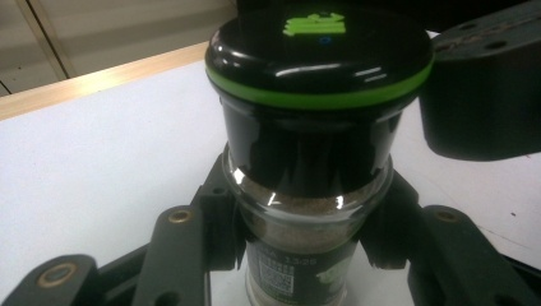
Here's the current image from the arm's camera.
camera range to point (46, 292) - 0.049 metres
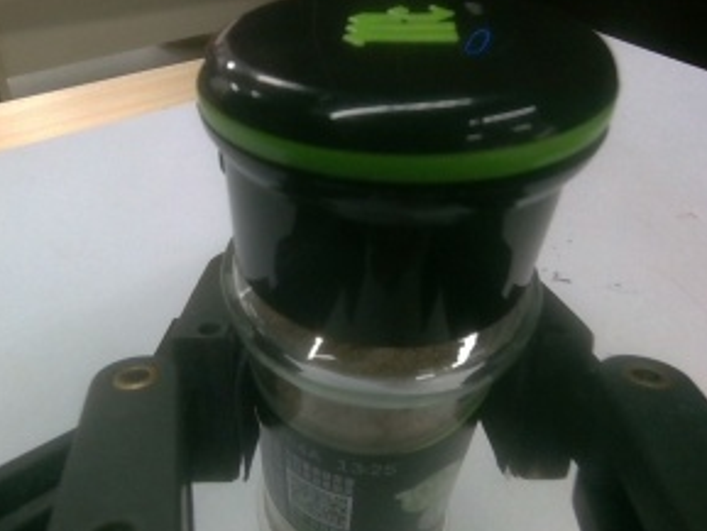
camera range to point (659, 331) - 0.224 metres
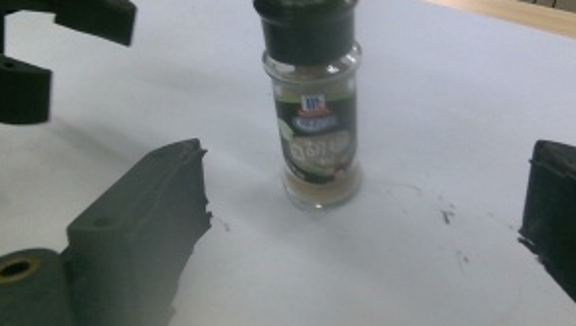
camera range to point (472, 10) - 0.421 metres
